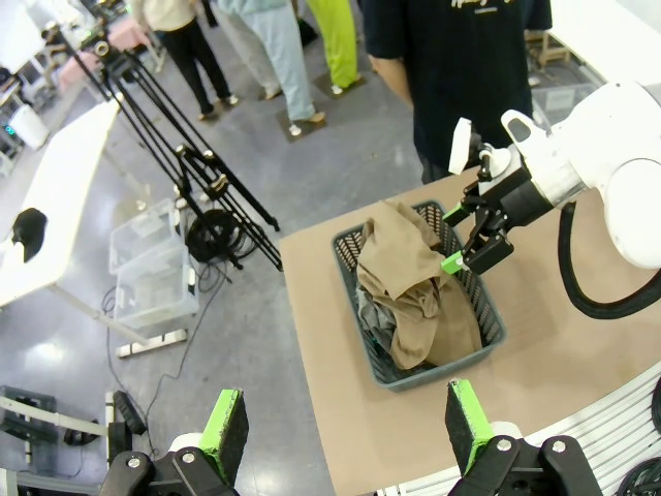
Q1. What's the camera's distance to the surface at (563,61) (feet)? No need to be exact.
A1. Around 7 ft.

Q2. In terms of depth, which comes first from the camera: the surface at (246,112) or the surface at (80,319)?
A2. The surface at (80,319).

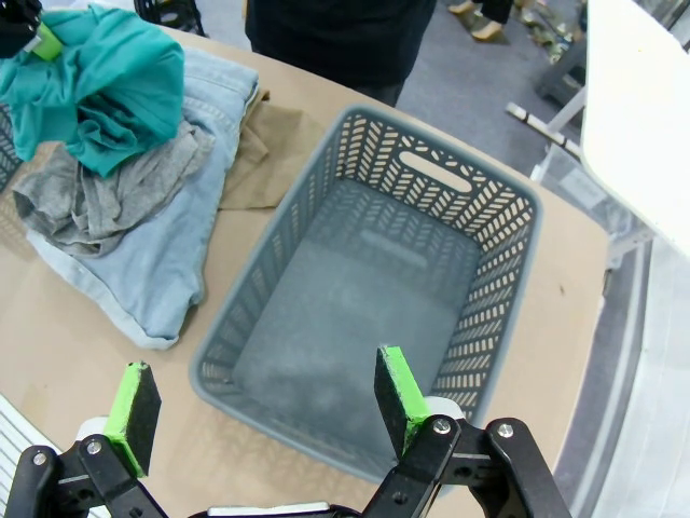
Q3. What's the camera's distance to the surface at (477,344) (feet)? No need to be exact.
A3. Around 1 ft.

